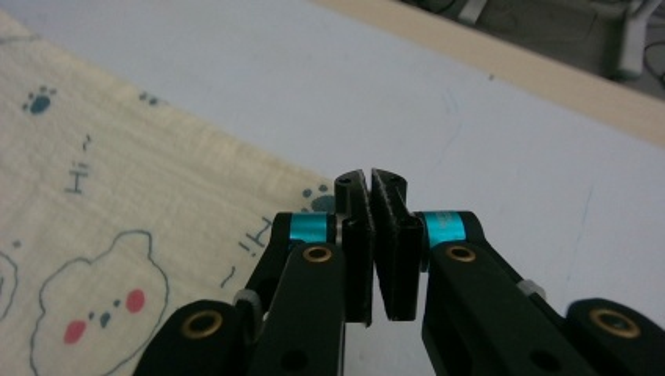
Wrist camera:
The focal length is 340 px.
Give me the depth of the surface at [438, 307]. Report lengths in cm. 6.8
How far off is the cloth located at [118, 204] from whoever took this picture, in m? 0.155
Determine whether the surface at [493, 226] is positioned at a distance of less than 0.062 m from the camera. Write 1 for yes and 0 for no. 0
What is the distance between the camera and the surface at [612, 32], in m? 1.378
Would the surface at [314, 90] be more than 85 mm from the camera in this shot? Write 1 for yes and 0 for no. 1
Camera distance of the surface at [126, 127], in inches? 7.1
